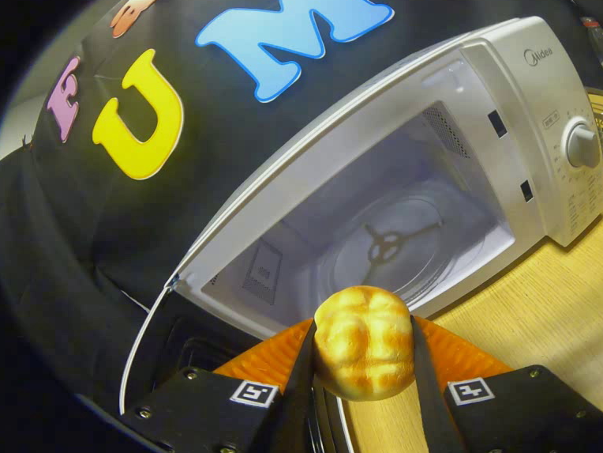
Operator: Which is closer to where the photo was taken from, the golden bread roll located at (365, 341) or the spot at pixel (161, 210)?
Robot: golden bread roll located at (365, 341)
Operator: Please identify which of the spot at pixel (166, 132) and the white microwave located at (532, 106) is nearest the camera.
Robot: white microwave located at (532, 106)
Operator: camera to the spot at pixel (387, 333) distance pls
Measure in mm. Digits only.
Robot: 107
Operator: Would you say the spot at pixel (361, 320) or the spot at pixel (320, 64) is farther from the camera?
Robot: spot at pixel (320, 64)
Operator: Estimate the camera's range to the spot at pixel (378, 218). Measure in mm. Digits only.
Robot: 385
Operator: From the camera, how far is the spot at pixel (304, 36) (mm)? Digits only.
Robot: 370
